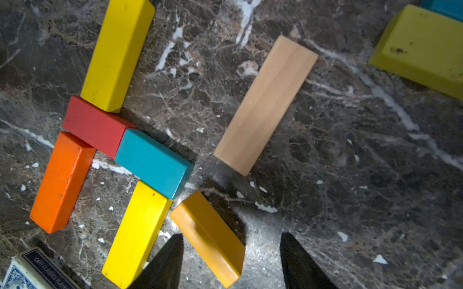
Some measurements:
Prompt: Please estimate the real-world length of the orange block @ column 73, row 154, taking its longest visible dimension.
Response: Roughly 3.6 inches.

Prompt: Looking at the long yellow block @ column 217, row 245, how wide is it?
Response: Around 1.1 inches, I'd say.

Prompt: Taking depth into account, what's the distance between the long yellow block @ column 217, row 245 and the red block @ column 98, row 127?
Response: About 5.2 inches apart.

